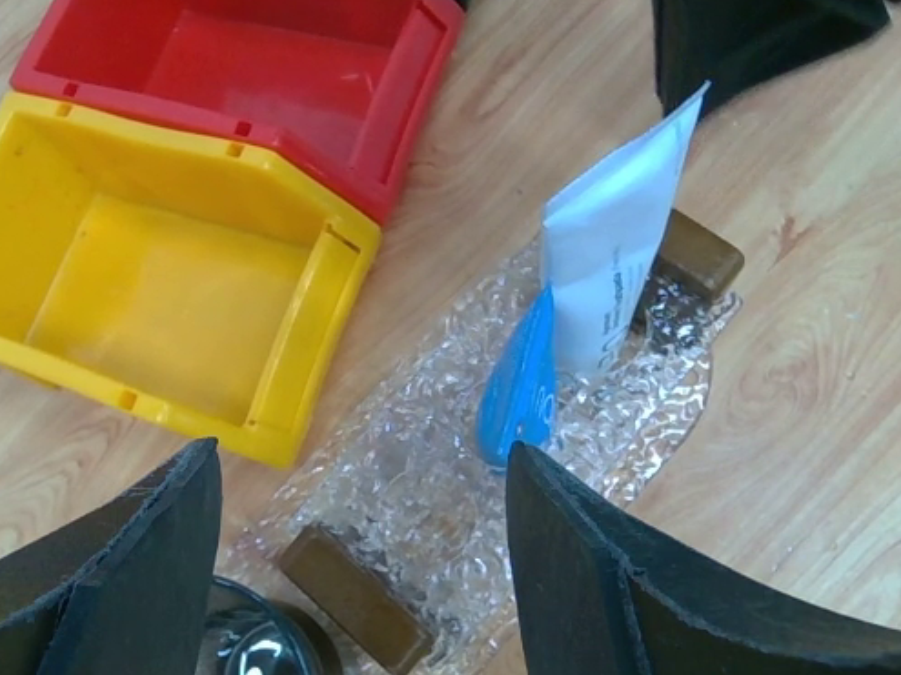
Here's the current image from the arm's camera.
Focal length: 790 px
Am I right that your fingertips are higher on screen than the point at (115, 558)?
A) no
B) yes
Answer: B
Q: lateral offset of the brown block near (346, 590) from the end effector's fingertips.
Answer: 0.006 meters left
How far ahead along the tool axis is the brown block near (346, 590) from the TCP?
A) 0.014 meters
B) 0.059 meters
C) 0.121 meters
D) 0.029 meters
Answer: D
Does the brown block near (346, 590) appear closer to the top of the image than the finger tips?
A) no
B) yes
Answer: A
